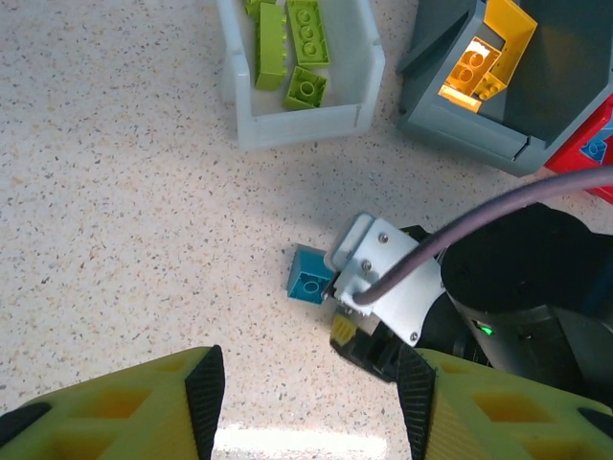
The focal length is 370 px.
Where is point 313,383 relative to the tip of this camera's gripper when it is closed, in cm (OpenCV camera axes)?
(0.5, 10.2, 23.5)

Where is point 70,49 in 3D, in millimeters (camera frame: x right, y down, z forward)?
(-190, -145, 297)

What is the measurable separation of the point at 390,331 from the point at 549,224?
0.431ft

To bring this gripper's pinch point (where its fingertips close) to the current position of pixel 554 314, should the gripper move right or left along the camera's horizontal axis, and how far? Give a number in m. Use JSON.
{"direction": "right", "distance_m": 0.084}

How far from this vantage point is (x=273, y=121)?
0.30 meters

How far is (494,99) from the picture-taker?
0.42 meters

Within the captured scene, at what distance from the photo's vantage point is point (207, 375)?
0.08 metres

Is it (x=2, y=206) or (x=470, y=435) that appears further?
(x=2, y=206)

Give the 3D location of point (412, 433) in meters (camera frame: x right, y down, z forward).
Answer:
(0.024, 0.046, 0.083)

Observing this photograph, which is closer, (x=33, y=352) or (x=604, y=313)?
(x=604, y=313)

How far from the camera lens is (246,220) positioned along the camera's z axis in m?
0.33

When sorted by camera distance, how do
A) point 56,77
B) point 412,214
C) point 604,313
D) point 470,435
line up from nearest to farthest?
point 470,435 < point 604,313 < point 56,77 < point 412,214

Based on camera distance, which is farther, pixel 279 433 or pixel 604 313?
pixel 279 433

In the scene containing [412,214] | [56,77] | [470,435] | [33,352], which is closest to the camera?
[470,435]

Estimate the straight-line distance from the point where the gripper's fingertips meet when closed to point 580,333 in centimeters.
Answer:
9.7

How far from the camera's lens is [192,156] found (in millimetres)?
317

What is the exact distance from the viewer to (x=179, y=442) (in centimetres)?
6.4

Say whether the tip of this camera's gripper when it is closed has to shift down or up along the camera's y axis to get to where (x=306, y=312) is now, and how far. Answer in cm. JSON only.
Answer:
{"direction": "down", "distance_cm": 4.0}

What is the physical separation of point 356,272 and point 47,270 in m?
0.23

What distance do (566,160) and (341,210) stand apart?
0.839ft

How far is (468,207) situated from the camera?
0.40 meters

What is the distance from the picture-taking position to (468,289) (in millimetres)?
152

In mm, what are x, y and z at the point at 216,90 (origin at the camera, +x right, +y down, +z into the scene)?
(-79, -123, 329)

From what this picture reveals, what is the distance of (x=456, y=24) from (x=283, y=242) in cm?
23.0

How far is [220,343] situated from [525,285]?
0.787ft

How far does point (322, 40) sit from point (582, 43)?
247mm

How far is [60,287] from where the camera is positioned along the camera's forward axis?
277 mm
